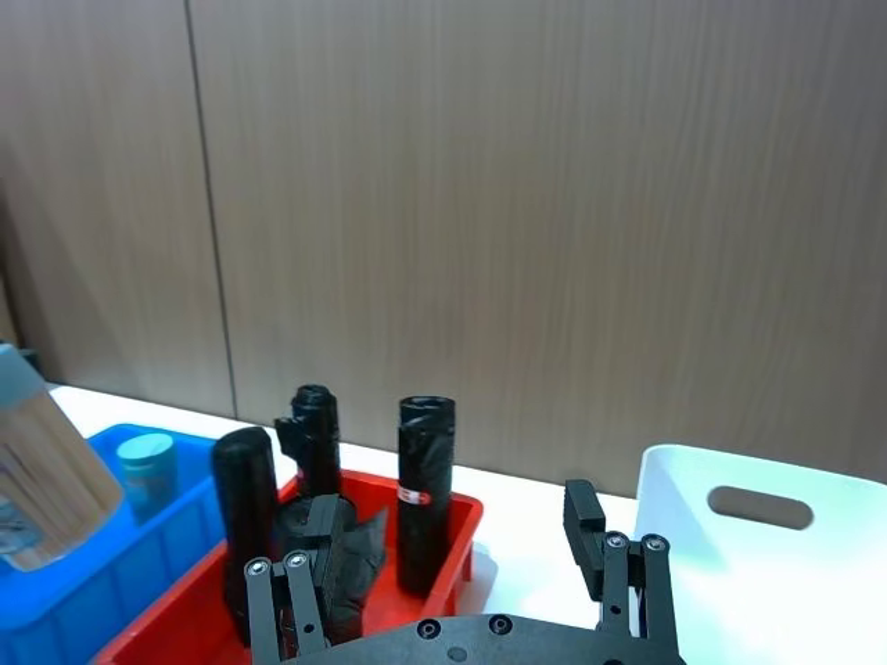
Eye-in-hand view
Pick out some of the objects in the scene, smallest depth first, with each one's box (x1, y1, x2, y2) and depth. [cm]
1. black plastic bag roll: [276, 496, 387, 647], 29.4 cm
2. black plastic bag roll: [212, 427, 277, 646], 36.1 cm
3. blue plastic bin: [0, 424, 223, 665], 36.2 cm
4. red plastic bin: [97, 471, 482, 665], 37.3 cm
5. black plastic bag roll: [396, 396, 455, 596], 42.1 cm
6. black plastic bag roll: [274, 384, 341, 497], 44.9 cm
7. white plastic bin: [636, 445, 887, 665], 46.1 cm
8. small teal-capped jar: [116, 432, 177, 524], 50.2 cm

